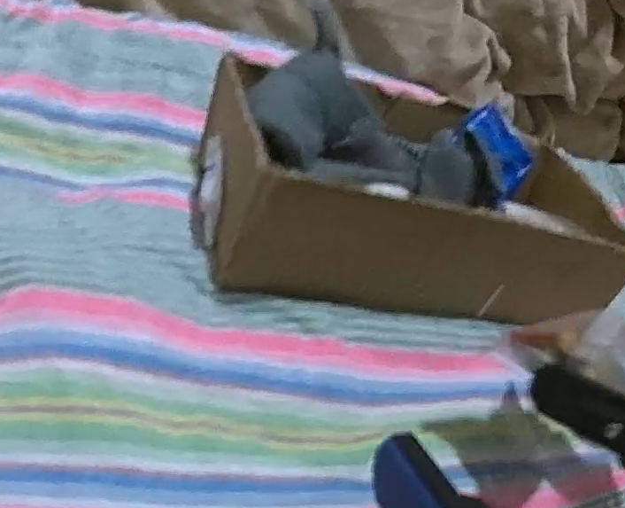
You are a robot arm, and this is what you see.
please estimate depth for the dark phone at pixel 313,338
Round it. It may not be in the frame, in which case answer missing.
missing
Distance from the box at pixel 401,245 to the spot at 267,385? Round it. It may not be in the frame, in which case answer missing.
Approximately 8 cm
